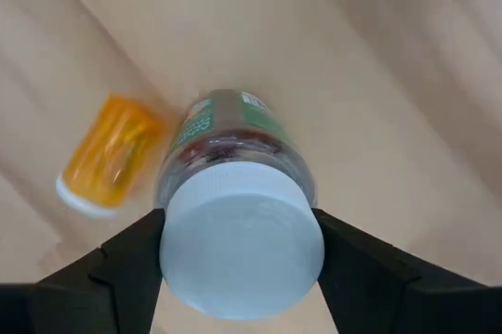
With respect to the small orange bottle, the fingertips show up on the right side of the frame.
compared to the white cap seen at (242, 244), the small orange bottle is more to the left in this shot.
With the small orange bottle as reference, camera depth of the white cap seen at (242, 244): closer.
